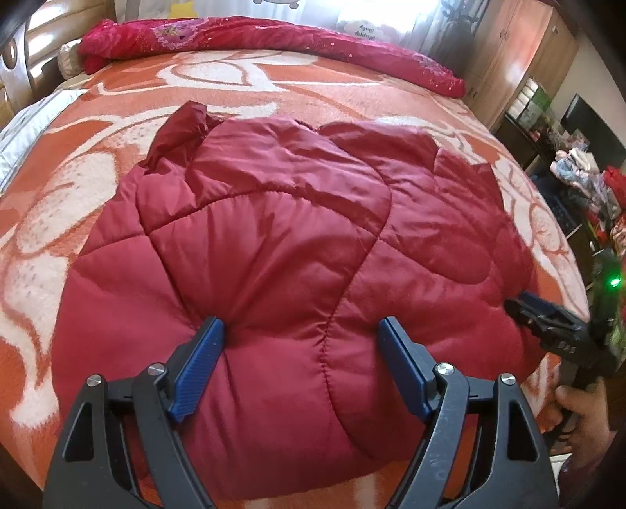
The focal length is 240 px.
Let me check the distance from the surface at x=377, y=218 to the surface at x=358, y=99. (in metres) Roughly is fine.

0.49 metres

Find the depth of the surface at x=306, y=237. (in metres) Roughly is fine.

0.12 metres

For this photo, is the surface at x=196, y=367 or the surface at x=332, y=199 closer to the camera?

The surface at x=196, y=367

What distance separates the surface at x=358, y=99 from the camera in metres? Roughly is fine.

0.48 metres

